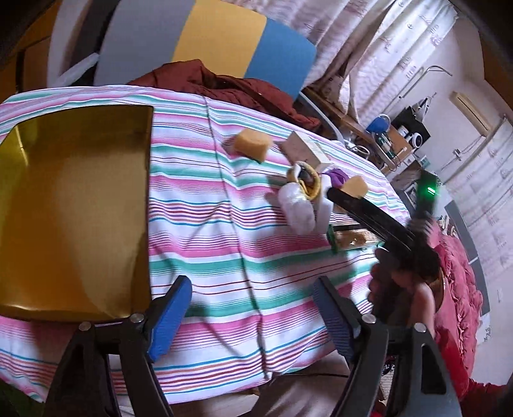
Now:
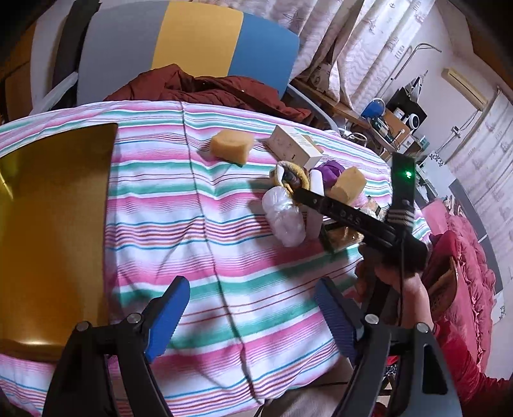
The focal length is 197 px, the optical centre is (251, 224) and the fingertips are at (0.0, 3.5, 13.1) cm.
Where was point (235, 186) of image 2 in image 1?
[255, 180]
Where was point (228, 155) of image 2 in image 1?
[250, 152]
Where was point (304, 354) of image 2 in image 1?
[309, 333]
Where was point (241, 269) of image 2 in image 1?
[259, 251]
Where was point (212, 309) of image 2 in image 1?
[234, 282]
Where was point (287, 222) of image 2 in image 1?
[300, 215]
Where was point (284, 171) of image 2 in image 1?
[300, 169]
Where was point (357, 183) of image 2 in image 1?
[360, 192]
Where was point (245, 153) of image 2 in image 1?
[265, 152]
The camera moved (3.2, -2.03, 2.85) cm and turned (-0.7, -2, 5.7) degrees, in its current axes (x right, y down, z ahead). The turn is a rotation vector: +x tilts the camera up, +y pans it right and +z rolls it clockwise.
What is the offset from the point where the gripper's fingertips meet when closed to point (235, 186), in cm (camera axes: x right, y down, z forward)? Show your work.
In image 1: (255, 180)
Lens distortion: small
With the camera's turn undone = (255, 180) rotated by (0.7, 2, -5.7) degrees = (257, 177)
Parallax in x = 257 - 235 = 22 px
Pixels from centre = 257 - 251 = 6 px
Depth = (focal length · move right - pixels from centre · move ahead) / parallax = (197 · 3.2 - 6 · 2.85) / 22 = (630.4 - 17.1) / 22 = 613.3 / 22 = 27.9 cm
Right of the camera = (x - centre x) · depth / focal length = (235 - 251) · 27.9 / 197 = -2.3 cm
Down from the camera = (y - centre y) · depth / focal length = (186 - 224) · 27.9 / 197 = -5.4 cm
Offset = (right, down, depth) - fingertips = (-2.3, -5.4, 27.9) - (0.0, 3.5, 13.1) = (-2.3, -8.9, 14.8) cm
Between the fingers? no
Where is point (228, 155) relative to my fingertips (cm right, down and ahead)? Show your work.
In image 1: (250, 152)
Lens distortion: small
With the camera's turn undone = (250, 152) rotated by (0.7, 2, -5.7) degrees = (250, 149)
Parallax in x = 250 - 228 = 22 px
Pixels from centre = 250 - 251 = -1 px
Depth = (focal length · move right - pixels from centre · move ahead) / parallax = (197 · 3.2 - (-1) · 2.85) / 22 = (630.4 - (-2.85)) / 22 = 633.25 / 22 = 28.8 cm
Right of the camera ≈ -3.5 cm
Down from the camera ≈ -10.5 cm
Offset = (right, down, depth) - fingertips = (-3.5, -10.5, 28.8) - (0.0, 3.5, 13.1) = (-3.5, -14.0, 15.7) cm
Between the fingers? no
